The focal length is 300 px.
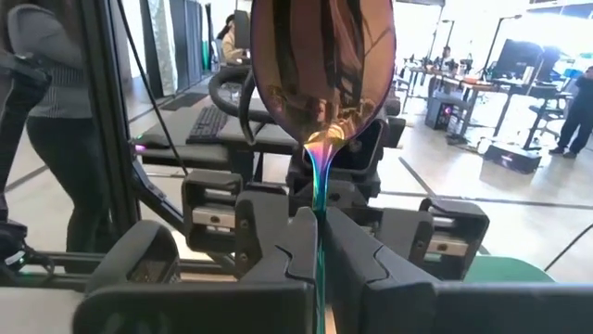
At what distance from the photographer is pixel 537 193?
3.10 metres

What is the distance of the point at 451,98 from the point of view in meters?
4.55

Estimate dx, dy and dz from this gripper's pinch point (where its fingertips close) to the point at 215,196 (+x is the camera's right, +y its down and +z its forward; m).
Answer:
(-0.062, 0.000, 0.086)

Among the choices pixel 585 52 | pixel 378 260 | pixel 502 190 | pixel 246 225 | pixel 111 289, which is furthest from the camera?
pixel 585 52

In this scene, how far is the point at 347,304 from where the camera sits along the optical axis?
0.07 metres

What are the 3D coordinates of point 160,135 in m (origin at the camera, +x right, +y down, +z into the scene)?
(-0.446, -0.108, 1.004)

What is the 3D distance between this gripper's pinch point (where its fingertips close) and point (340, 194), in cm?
8.9

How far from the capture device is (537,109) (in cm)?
385.1

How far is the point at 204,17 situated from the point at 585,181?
5.97m

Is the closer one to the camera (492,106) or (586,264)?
(586,264)

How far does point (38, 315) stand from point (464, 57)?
5512 mm

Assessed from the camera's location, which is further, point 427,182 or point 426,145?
point 426,145

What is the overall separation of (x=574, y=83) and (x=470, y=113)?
1.17 m

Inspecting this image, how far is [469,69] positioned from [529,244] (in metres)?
3.15

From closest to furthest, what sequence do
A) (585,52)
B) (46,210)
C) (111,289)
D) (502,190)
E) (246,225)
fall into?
1. (111,289)
2. (246,225)
3. (46,210)
4. (502,190)
5. (585,52)

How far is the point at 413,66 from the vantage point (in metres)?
4.92

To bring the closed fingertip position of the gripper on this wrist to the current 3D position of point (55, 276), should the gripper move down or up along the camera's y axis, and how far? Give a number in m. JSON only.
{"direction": "down", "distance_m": 0.180}

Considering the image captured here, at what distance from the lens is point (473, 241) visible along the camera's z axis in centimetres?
18.0

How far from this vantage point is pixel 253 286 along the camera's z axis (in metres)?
0.04

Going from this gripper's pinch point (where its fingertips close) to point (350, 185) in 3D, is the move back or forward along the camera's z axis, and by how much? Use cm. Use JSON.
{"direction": "forward", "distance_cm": 8.9}

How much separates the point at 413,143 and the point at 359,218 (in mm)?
4405

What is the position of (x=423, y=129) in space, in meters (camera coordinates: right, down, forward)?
(2.141, -0.637, 4.941)

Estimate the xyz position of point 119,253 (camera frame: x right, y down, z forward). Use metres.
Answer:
(-0.177, 0.087, 0.303)

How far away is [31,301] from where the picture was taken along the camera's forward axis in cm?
52.0

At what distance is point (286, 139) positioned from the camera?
951mm

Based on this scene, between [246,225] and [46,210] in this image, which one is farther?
[46,210]

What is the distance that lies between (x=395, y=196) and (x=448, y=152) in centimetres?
171.5
